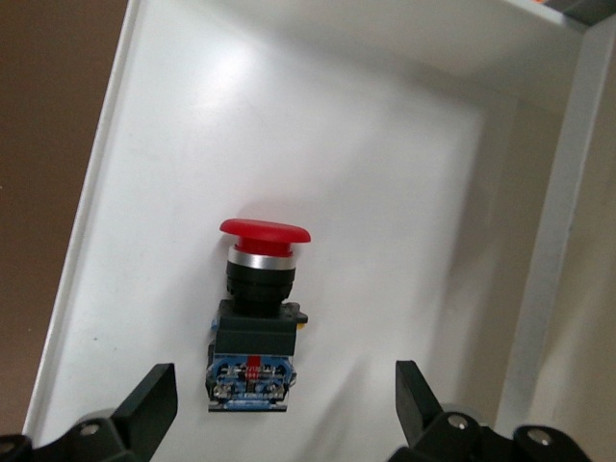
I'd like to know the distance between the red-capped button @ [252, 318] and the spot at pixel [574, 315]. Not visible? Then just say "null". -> Approximately 11.8 centimetres.
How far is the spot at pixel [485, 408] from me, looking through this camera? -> Approximately 21.0 centimetres.
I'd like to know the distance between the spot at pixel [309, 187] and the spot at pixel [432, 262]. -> Approximately 7.8 centimetres.
